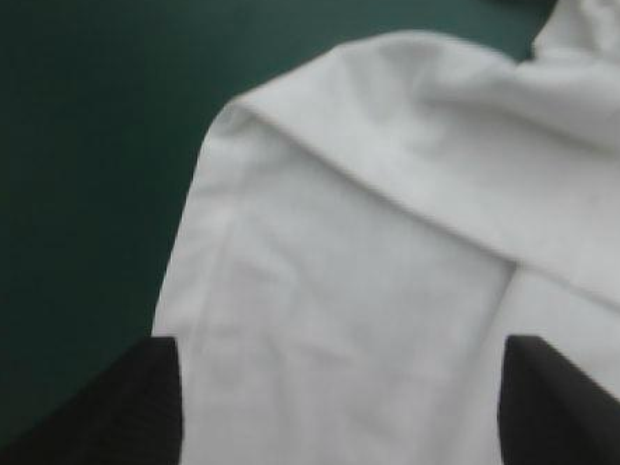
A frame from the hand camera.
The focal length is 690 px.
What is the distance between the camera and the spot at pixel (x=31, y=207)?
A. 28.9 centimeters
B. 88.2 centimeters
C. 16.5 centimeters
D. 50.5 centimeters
A
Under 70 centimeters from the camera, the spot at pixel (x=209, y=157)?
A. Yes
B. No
A
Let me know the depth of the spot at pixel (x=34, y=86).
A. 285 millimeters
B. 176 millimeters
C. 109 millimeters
A
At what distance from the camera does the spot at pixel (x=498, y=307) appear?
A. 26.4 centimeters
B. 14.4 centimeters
A
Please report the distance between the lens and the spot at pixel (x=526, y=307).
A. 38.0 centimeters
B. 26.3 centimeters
B
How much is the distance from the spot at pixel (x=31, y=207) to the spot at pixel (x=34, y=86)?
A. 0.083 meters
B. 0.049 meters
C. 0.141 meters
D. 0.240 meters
B
